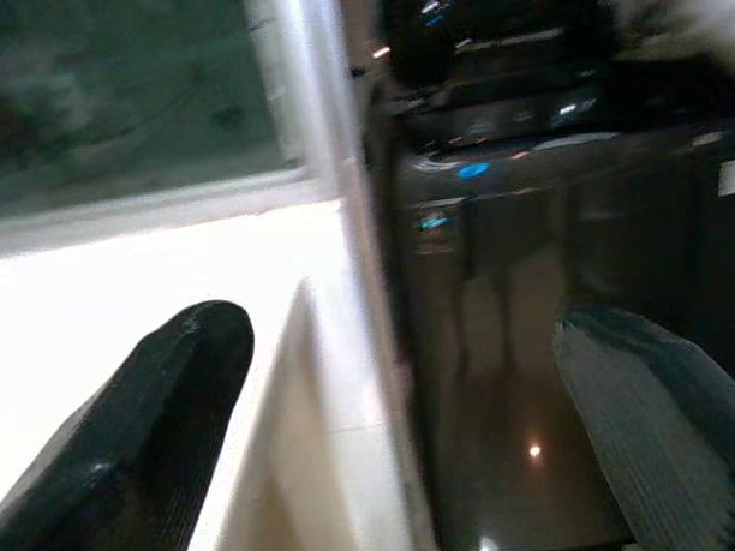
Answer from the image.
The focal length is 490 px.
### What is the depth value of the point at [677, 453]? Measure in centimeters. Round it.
Depth: 7 centimeters.

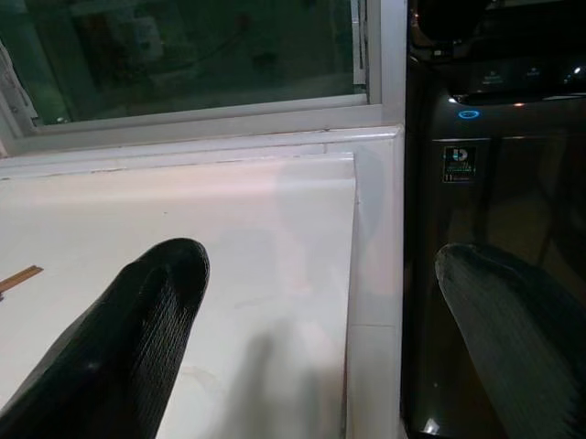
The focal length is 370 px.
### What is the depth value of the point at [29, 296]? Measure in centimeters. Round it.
Depth: 30 centimeters.

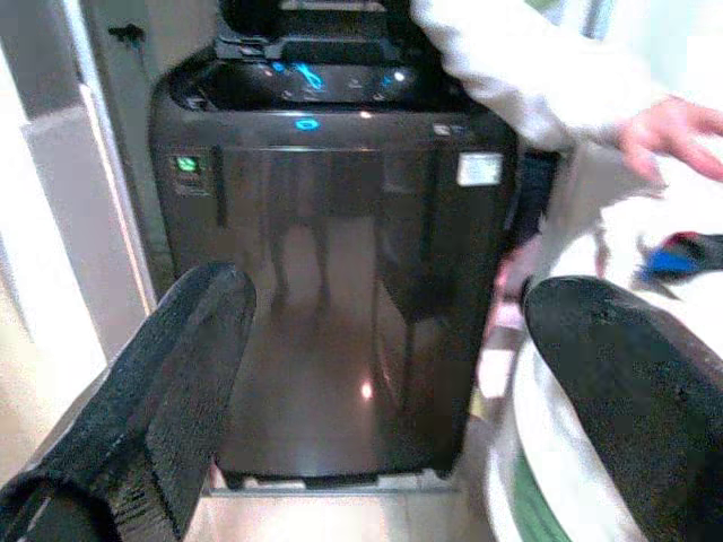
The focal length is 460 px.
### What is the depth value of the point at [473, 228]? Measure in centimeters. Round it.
Depth: 63 centimeters.

